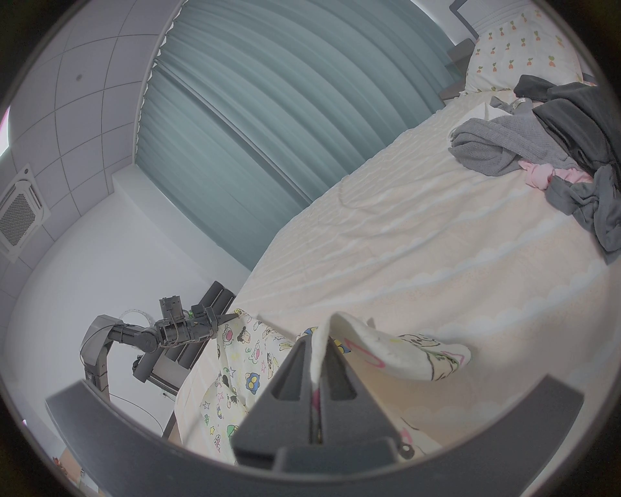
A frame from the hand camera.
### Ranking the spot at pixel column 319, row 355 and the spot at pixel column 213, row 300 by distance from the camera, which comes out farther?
The spot at pixel column 213, row 300 lies farther out.

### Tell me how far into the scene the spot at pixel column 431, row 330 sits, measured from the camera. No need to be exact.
It's 0.14 m away.

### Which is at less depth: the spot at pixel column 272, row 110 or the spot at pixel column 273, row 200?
The spot at pixel column 272, row 110 is closer to the camera.

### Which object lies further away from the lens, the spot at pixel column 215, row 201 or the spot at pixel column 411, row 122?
The spot at pixel column 215, row 201 is further away.

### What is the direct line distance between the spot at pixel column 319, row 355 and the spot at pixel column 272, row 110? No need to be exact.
I'd say 1.52 m.

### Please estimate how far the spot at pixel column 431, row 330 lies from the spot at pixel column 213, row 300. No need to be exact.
2.52 m or so.

